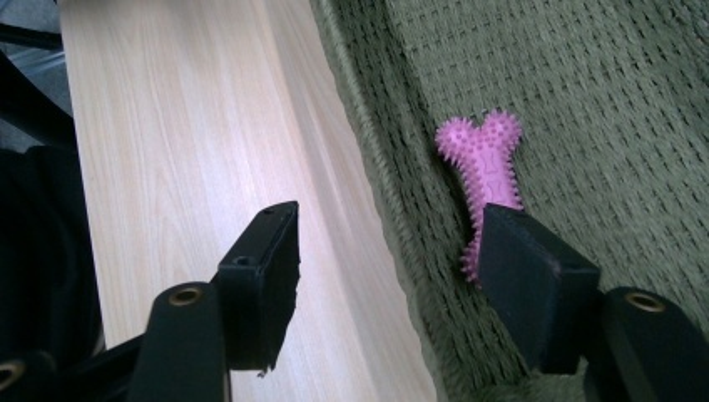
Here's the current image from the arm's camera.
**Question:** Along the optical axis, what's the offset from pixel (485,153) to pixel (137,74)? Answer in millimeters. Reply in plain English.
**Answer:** It's 97 mm farther away.

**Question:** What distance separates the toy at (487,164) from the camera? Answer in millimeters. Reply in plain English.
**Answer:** 237 mm.

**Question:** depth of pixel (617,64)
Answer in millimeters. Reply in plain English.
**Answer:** About 272 mm from the camera.

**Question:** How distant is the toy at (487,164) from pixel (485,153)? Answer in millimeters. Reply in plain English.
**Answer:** Estimated: 8 mm.

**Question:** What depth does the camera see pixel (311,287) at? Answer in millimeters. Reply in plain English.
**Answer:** About 271 mm.

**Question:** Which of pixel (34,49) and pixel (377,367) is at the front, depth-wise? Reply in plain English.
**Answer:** Closer: pixel (377,367)

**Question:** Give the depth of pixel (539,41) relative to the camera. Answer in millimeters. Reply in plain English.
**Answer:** Looks like 285 mm.

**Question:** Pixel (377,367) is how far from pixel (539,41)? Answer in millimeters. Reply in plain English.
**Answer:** Approximately 277 mm.

